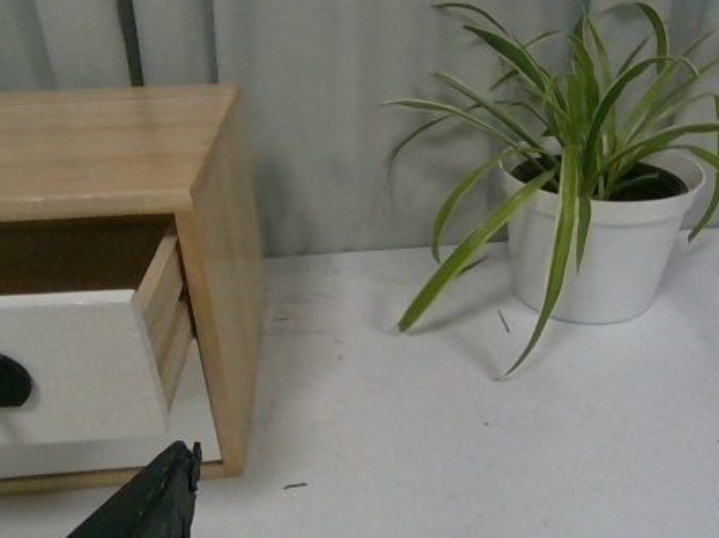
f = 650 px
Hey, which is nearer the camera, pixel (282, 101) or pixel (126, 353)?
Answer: Out of pixel (282, 101) and pixel (126, 353), closest to the camera is pixel (126, 353).
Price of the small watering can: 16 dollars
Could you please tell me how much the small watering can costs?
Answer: 16 dollars
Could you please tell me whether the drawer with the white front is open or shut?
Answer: It is open
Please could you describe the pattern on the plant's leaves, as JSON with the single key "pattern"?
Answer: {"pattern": "striped"}
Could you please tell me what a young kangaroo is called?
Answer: A joey
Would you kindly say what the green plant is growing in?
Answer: The plant is growing in a white pot.
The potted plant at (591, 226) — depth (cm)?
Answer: Seen from the camera, the potted plant at (591, 226) lies at a depth of 51.8 centimeters.
